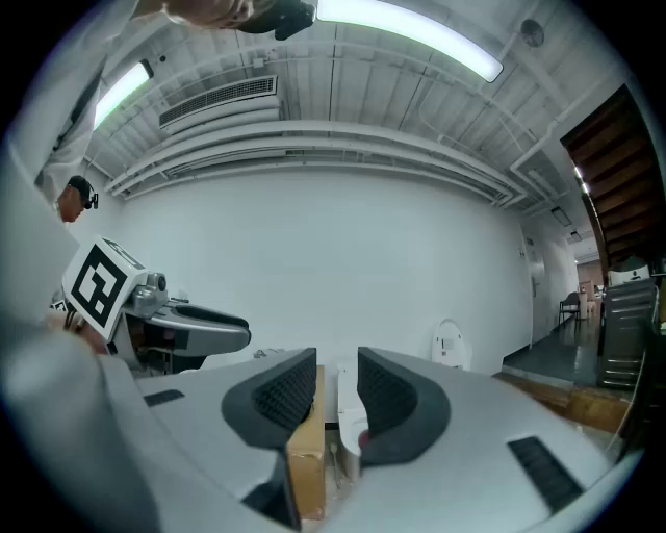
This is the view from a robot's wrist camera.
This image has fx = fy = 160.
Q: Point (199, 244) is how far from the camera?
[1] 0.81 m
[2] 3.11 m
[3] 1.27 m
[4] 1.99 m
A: [3] 1.27 m
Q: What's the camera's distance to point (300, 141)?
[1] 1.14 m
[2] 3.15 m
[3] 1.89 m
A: [1] 1.14 m
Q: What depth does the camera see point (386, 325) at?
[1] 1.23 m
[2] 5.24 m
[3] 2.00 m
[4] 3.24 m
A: [1] 1.23 m
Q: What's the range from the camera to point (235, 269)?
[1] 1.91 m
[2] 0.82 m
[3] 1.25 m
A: [3] 1.25 m
